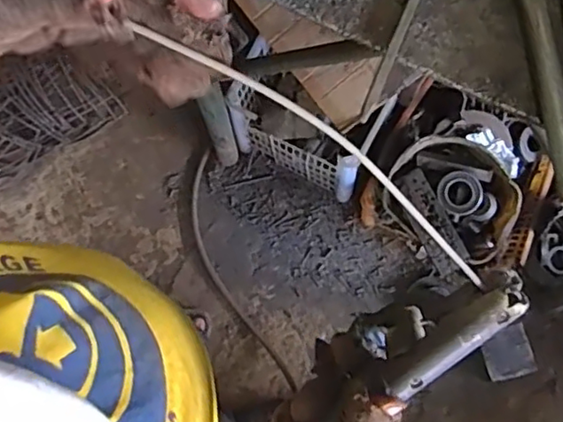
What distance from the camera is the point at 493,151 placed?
125.8 cm

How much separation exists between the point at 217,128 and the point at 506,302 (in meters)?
0.926

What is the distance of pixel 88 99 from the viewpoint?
1.438 meters

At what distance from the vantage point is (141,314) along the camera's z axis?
41.5 centimetres

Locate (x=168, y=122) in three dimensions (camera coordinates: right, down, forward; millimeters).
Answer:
(-269, -220, 1495)

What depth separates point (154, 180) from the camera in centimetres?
144.6

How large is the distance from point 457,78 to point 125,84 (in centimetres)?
114.2

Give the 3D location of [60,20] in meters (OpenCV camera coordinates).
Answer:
(-0.096, -0.084, 0.270)

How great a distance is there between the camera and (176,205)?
56.30 inches

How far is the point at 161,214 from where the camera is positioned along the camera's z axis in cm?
142.4

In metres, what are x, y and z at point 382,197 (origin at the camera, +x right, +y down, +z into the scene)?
(0.217, -0.034, 1.283)

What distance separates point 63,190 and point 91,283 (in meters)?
1.101

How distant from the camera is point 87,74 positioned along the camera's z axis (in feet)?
5.084

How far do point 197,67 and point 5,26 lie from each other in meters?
0.094

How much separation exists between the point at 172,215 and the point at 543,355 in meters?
0.885

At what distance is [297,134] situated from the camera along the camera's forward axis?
4.229ft

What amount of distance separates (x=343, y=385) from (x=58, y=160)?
1196 millimetres

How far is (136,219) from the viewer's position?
142.1cm
